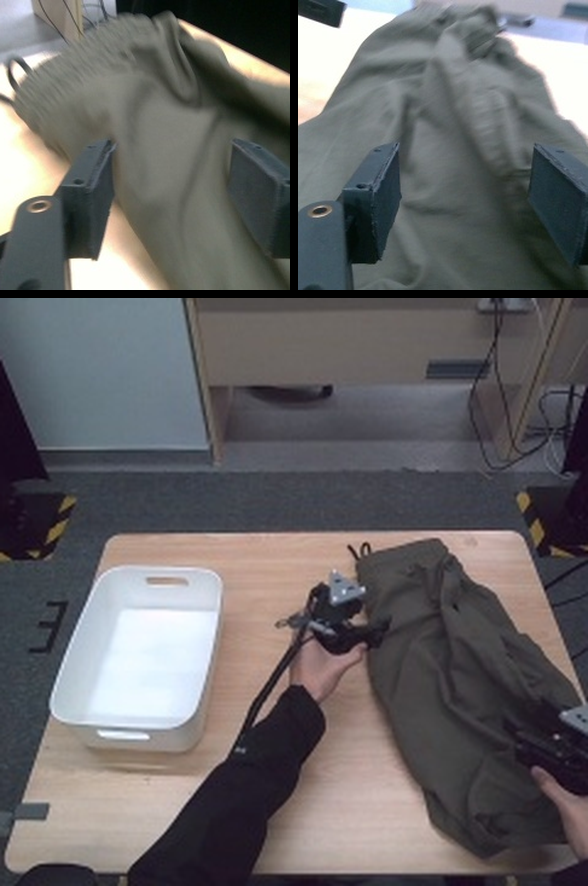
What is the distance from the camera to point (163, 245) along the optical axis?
0.478 ft

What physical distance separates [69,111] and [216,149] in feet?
0.36

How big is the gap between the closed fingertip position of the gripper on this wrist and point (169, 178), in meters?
0.06

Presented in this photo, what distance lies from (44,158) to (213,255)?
0.15m

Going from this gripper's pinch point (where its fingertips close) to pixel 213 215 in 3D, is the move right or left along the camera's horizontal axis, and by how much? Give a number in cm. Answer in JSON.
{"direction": "right", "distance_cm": 3.4}

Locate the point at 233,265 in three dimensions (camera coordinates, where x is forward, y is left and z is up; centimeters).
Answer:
(14.8, -5.0, -6.8)

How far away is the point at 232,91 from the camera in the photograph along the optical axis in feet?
0.66

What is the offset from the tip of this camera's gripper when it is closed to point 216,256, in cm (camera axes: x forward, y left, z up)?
(3.7, -3.2, -5.7)

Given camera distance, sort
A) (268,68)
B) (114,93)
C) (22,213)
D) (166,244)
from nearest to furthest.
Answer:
(22,213) < (166,244) < (114,93) < (268,68)

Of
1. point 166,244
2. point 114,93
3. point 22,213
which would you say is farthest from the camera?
point 114,93

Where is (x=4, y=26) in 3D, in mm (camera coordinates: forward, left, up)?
(1605, 870, 736)

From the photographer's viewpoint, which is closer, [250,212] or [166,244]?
[250,212]

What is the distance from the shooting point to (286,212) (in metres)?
0.07

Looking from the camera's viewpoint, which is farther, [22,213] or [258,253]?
[258,253]

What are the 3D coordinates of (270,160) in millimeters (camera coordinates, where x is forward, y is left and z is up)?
(81, -39, -5)

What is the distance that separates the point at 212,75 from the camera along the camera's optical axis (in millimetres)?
215

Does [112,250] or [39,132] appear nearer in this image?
[112,250]

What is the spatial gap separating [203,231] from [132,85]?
0.382 feet

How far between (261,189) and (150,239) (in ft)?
0.29

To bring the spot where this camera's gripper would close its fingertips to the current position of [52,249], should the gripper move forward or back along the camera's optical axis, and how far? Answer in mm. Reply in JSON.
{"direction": "back", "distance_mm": 61}

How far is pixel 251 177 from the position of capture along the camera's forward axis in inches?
3.22

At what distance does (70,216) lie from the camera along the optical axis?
71 mm

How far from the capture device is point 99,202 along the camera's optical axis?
0.255 feet

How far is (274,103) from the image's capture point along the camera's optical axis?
17.9 centimetres

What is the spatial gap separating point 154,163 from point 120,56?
0.332 ft

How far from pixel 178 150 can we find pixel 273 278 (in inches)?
3.73

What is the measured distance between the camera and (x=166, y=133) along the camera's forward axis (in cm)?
19.1
